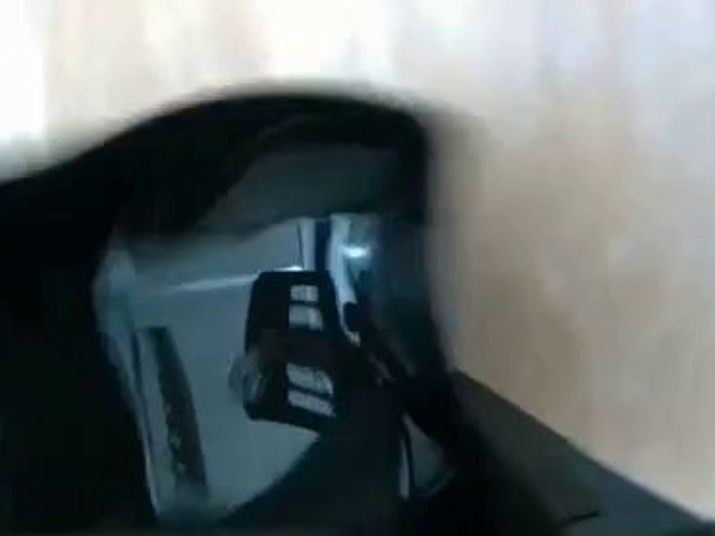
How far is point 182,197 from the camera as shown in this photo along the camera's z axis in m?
0.120

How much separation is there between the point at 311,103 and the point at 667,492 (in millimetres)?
94

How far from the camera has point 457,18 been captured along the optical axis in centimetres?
10.6

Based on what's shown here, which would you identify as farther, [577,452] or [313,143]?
[313,143]

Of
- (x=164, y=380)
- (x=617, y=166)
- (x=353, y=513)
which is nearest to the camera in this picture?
(x=353, y=513)

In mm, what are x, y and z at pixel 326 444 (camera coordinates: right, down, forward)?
(-4, 22, 76)

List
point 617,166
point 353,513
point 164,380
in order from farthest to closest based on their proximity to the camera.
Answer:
point 164,380 → point 617,166 → point 353,513

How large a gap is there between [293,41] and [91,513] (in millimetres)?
105

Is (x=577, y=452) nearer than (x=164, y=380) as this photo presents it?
Yes

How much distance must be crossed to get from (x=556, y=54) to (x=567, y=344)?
0.049 m

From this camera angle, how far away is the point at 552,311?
4.27 inches

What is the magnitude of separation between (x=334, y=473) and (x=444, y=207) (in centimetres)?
5.6

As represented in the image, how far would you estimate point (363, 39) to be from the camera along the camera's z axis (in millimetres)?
110

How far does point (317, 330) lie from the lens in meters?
0.115

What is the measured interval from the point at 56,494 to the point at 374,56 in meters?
0.110

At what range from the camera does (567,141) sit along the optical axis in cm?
10.5

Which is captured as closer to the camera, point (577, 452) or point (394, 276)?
point (577, 452)

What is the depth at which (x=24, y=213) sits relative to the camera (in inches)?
4.97

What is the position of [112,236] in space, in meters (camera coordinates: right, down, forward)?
(-0.049, -0.006, 0.124)

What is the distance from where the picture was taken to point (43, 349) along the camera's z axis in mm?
129

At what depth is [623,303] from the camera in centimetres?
10.6

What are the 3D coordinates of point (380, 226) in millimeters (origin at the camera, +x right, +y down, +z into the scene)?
(4, -7, 112)
